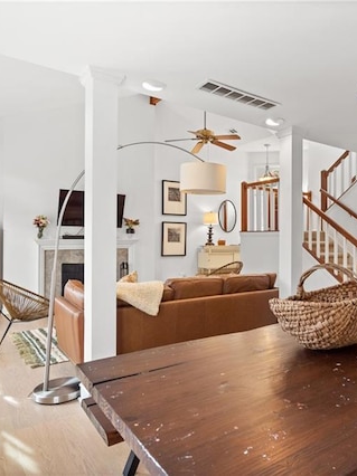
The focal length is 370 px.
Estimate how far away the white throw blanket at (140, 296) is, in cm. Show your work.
Edges: (116, 294), (163, 294)
True size ≈ 38.3 cm
Apparent size = 163 - 116 = 47 px
Distance from the camera = focal length × true size / apparent size = 370 × 38.3 / 47 = 301.5 cm
